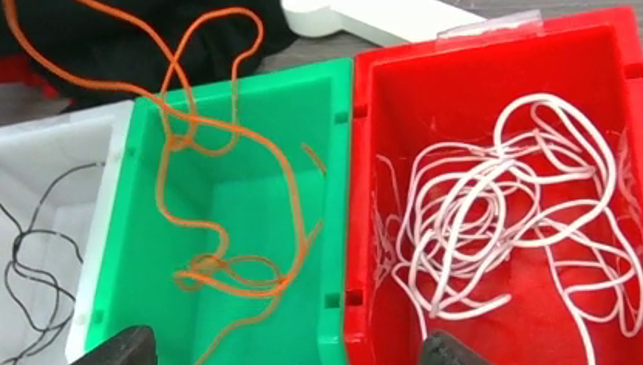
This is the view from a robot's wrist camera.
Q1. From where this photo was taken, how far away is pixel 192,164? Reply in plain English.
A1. Pixel 192,164 is at a depth of 38.6 cm.

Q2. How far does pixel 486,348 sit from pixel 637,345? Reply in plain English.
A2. The 3D distance between pixel 637,345 and pixel 486,348 comes to 6.5 cm.

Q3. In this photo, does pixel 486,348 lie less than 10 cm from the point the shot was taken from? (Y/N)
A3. N

